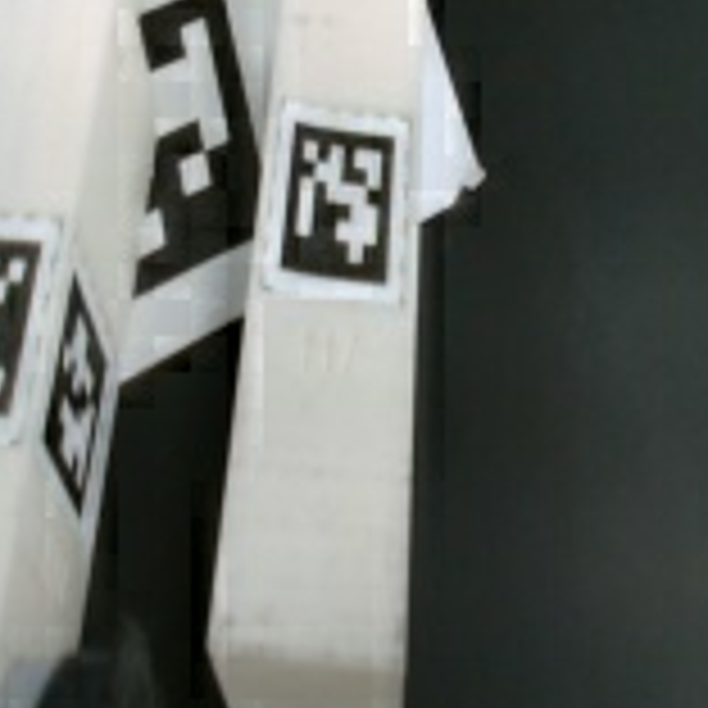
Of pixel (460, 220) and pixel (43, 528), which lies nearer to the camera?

pixel (43, 528)

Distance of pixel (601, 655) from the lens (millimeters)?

141mm

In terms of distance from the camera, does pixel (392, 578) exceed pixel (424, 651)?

no

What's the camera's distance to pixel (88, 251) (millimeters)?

142mm

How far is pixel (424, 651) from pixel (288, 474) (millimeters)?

41mm

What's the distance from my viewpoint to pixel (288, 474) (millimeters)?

119mm

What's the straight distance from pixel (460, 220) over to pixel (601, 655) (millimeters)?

65mm

